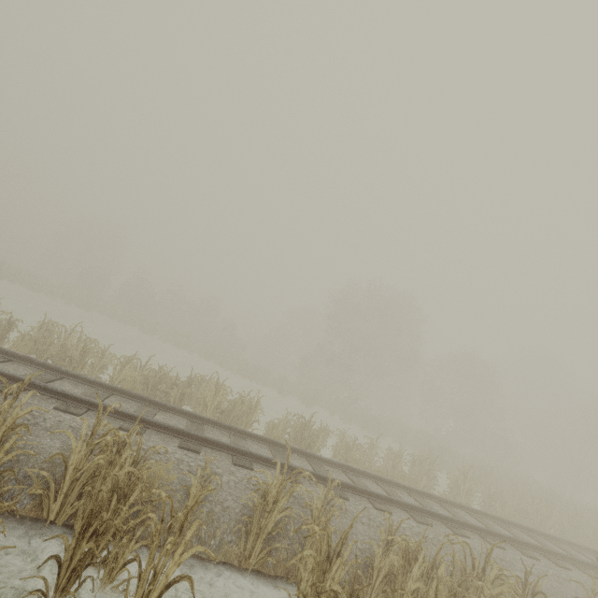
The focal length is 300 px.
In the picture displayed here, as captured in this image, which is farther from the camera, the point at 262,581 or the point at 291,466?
the point at 291,466

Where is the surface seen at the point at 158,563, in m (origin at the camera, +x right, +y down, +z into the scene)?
(-1.53, 2.89, 3.26)

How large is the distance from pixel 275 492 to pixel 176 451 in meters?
2.36

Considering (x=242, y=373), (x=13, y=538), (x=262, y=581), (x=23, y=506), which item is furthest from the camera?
(x=242, y=373)

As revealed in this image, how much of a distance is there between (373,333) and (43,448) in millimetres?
30235

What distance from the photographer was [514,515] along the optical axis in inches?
505

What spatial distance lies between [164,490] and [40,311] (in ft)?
86.1

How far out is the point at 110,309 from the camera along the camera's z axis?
33.1 metres

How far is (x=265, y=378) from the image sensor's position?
2806 centimetres

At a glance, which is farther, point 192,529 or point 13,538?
point 13,538

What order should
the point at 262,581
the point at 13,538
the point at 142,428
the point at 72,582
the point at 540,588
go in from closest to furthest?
the point at 72,582, the point at 13,538, the point at 262,581, the point at 142,428, the point at 540,588

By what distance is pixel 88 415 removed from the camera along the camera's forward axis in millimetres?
6059

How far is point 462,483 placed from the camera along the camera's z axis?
12602mm

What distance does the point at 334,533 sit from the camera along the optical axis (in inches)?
224

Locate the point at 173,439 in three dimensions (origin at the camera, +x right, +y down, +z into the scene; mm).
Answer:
(-2747, 3074, 6535)

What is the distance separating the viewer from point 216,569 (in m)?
4.52

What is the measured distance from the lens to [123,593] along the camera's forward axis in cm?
356

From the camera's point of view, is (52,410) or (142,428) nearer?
(52,410)

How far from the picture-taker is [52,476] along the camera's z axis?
438 centimetres

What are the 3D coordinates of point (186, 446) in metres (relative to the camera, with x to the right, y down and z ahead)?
(-2.39, 3.12, 6.34)
